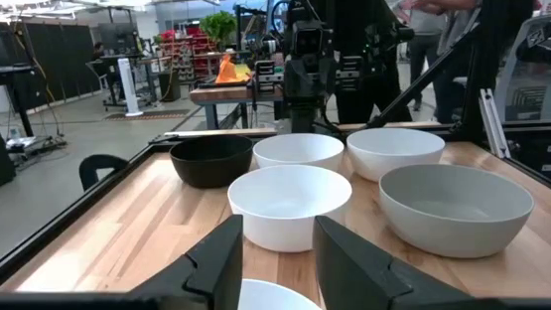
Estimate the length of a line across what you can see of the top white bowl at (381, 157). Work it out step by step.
Actual span ≈ 15.9 cm
Edge pixels: (352, 161), (435, 135)
Span in pixels = sqrt((435 - 352)^2 + (161 - 135)^2) = 87 px
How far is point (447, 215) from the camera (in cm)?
42.5
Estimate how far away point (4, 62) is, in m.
3.626
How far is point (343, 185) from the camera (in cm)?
41.4
